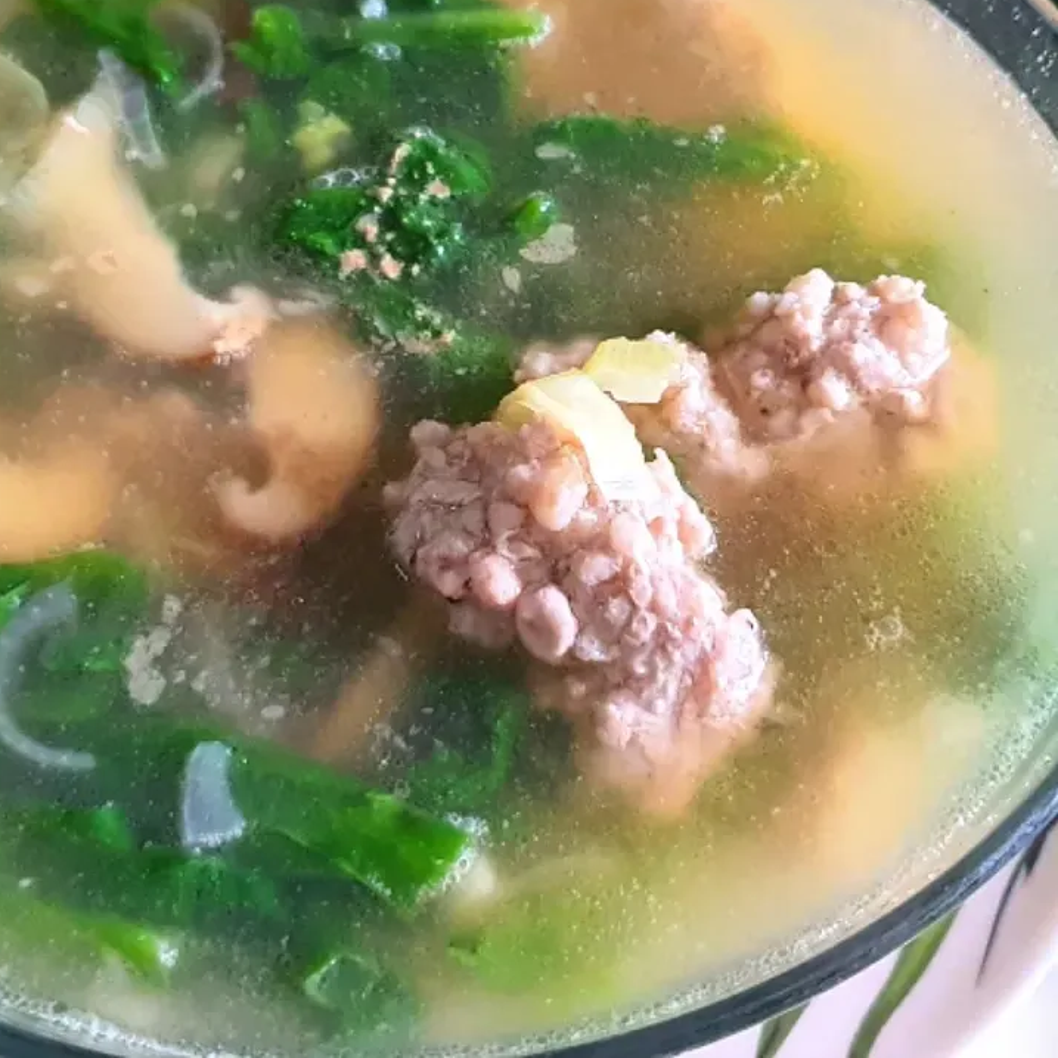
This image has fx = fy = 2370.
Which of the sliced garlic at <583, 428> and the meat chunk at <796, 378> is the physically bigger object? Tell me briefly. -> The meat chunk is the larger one.
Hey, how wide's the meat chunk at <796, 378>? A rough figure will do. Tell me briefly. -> I'd say 2 cm.
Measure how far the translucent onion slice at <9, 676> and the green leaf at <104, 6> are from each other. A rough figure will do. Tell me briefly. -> roughly 9 cm
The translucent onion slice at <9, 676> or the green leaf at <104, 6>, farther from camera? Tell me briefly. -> The green leaf is more distant.
